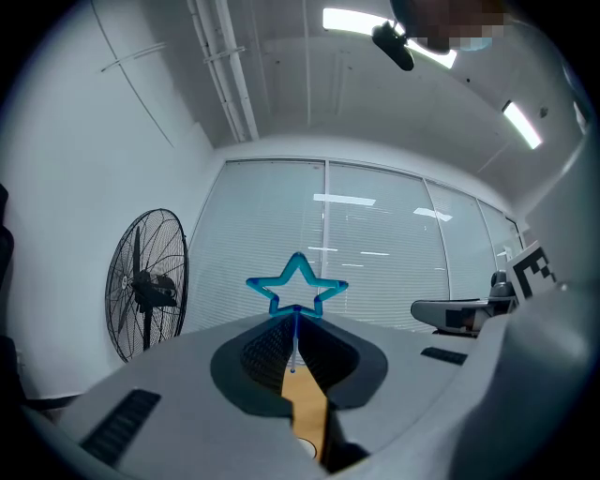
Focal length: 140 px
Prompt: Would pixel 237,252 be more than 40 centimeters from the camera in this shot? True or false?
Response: true

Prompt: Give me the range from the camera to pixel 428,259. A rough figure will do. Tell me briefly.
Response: In camera coordinates, pixel 428,259 has a depth of 93 centimeters.

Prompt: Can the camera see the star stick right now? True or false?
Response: true

